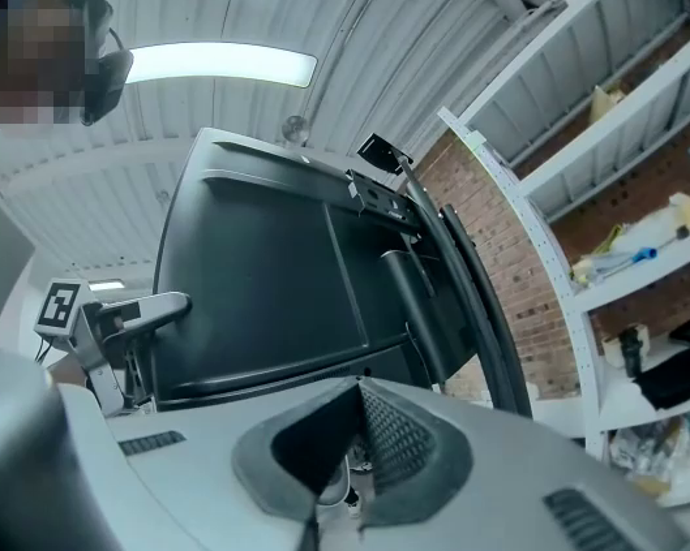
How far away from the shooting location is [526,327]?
0.953 m

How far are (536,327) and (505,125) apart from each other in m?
1.179

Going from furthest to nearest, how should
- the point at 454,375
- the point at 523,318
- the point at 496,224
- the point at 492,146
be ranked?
1. the point at 454,375
2. the point at 496,224
3. the point at 523,318
4. the point at 492,146

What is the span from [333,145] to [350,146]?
174 millimetres

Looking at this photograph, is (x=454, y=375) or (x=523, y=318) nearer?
(x=523, y=318)

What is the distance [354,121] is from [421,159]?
713 millimetres

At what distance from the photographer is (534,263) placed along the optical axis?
35.83 inches

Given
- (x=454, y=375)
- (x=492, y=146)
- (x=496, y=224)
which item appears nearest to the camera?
(x=492, y=146)

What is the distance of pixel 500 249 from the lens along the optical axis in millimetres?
1108

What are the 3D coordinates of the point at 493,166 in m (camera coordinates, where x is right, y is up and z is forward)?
(0.555, 0.425, 0.579)

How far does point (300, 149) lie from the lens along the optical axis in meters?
1.652

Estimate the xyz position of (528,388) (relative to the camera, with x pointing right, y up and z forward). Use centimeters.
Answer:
(123.3, -75.8, 88.7)

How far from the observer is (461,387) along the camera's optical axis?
4.518ft

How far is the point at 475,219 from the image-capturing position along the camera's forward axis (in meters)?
1.253

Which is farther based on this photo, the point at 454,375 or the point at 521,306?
the point at 454,375

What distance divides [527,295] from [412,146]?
1.476 metres

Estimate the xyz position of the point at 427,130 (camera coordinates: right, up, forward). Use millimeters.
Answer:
(653, 1197, 1336)

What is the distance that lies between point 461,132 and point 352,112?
1.199 metres

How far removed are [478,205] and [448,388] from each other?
1583 millimetres

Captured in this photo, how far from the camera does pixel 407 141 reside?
1.802 m

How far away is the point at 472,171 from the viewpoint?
1.216 m

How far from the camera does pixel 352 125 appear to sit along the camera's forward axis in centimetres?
157.3
